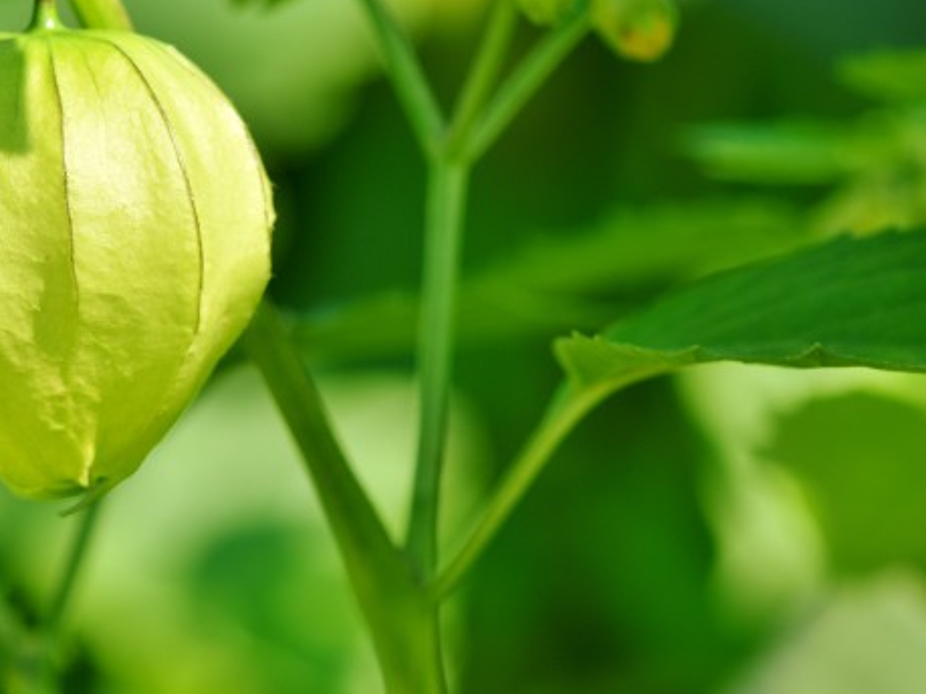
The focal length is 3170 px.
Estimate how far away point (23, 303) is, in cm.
26.1
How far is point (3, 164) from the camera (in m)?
0.258
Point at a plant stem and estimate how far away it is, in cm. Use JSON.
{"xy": [366, 553], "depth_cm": 28.6}
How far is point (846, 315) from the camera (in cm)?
27.7
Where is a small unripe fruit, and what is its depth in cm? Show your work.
Location: (47, 247)
Edges: (27, 493), (67, 33)
Size in the image = √((67 − 27)² + (493 − 33)²) = 462 px
Physical size ≈ 3.8 cm
Depth = focal length × physical size ÷ size in the image = 3170 × 3.8 ÷ 462 = 26.1 cm
